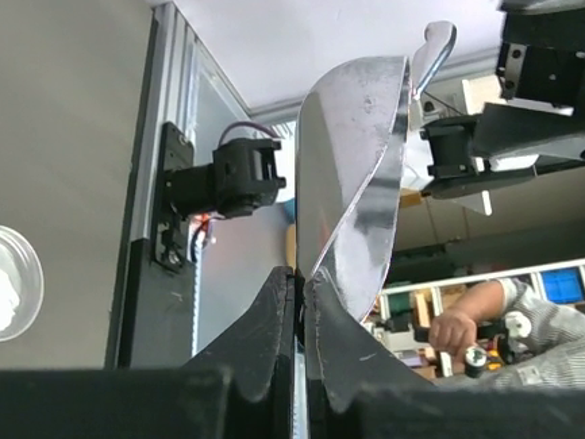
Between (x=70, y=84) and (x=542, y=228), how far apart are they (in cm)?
414.9

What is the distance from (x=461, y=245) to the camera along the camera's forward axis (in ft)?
13.808

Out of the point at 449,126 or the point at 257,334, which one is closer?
the point at 257,334

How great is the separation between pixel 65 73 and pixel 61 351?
0.896ft

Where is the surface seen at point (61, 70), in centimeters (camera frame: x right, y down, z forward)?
(-23.2, -14.9, 52.6)

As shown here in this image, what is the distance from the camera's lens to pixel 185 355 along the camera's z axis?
646 millimetres

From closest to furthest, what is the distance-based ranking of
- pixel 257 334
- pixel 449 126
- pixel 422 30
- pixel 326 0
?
pixel 257 334 → pixel 449 126 → pixel 326 0 → pixel 422 30

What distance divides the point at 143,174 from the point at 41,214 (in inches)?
7.15

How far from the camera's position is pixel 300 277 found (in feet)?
0.428

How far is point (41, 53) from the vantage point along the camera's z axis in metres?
0.502

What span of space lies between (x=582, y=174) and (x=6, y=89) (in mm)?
4156

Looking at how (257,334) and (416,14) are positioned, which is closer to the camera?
(257,334)

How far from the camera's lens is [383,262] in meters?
0.157

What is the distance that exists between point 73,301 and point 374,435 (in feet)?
1.656

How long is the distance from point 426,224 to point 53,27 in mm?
3905

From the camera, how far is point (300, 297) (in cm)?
11.8

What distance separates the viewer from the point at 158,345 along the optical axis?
0.598 metres

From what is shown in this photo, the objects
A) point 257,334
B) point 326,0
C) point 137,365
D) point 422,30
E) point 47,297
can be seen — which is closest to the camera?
point 257,334

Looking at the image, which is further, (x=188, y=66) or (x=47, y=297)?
(x=188, y=66)

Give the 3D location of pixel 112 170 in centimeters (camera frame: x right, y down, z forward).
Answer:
(-19.8, -5.4, 58.2)

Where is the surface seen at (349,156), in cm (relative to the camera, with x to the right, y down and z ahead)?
(1.6, -1.8, 14.6)

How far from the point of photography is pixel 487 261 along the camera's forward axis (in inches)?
161.88

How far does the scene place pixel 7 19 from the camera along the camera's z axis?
1.531ft
